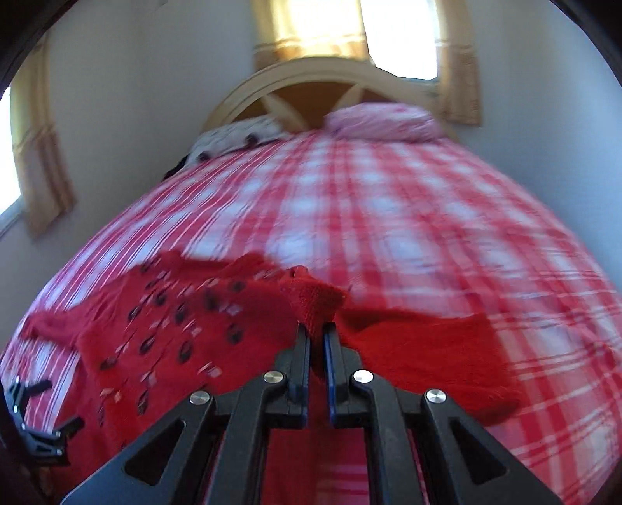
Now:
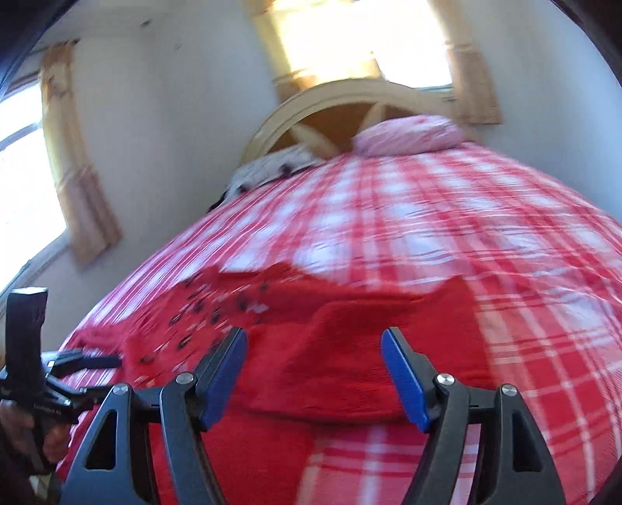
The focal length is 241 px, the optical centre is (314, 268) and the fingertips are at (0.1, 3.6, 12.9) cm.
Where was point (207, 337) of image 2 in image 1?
[175, 340]
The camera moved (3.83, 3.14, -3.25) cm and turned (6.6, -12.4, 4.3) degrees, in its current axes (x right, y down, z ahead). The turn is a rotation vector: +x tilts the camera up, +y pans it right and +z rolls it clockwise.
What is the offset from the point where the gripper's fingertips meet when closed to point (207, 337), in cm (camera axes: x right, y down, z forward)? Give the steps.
In image 1: (175, 340)
Lens distortion: too large to triangulate
Estimated depth ≈ 27.4 cm
Right of the camera ≈ -13.5 cm
Down from the camera ≈ 8.8 cm
From the fingertips = (right, down, depth) - fingertips = (-13.5, 8.8, 27.4) - (0.1, 3.6, 12.9) = (-13.6, 5.2, 14.5) cm
Between the fingers? no
